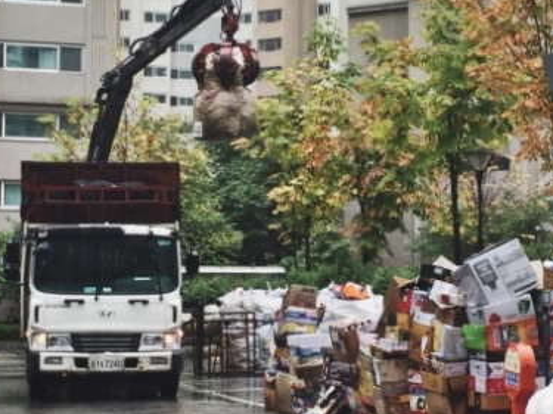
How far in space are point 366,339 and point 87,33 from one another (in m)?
38.5

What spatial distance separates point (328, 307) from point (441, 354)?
5.60 m

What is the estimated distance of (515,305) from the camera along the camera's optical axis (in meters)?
11.1

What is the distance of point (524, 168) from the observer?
155 feet

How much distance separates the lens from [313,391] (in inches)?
618

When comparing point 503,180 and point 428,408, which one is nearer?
point 428,408

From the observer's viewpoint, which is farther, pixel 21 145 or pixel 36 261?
pixel 21 145

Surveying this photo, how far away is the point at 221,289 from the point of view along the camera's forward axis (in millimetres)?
33361

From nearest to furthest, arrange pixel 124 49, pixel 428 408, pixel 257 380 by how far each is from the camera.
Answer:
pixel 428 408, pixel 257 380, pixel 124 49

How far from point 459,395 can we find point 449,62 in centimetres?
1141

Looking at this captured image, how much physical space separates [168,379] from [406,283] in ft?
22.6

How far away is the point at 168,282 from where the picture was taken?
61.7 ft

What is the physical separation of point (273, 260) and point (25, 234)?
45348 mm

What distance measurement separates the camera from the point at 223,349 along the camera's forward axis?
25.5 meters

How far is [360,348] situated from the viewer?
13239mm

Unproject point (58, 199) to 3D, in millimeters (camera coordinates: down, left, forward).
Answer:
(-111, 3303, 19325)

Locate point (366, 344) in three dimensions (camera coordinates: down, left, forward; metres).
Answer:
(1.41, -0.92, 13.11)

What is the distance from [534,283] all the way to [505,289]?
0.86 feet

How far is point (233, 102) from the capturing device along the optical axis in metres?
17.7

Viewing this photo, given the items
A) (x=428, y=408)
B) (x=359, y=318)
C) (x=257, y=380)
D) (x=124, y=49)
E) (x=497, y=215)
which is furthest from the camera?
(x=124, y=49)

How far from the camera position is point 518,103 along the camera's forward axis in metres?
18.9

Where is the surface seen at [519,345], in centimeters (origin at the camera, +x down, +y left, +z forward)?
(114, -199, 1047)

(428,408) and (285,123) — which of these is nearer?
(428,408)
